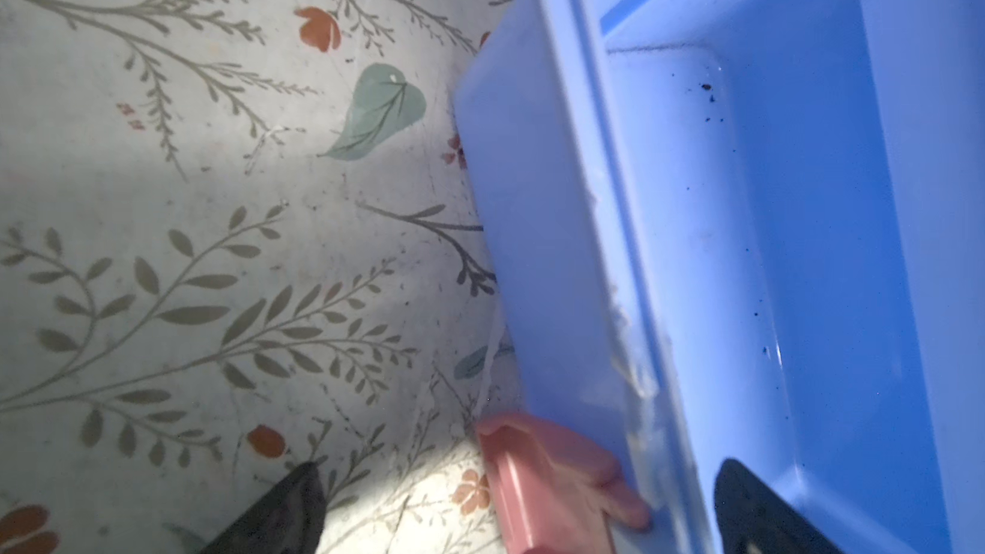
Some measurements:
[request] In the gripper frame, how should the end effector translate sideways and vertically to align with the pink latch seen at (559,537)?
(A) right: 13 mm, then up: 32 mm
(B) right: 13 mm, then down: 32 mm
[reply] B
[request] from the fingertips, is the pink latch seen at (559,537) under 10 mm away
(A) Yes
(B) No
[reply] B
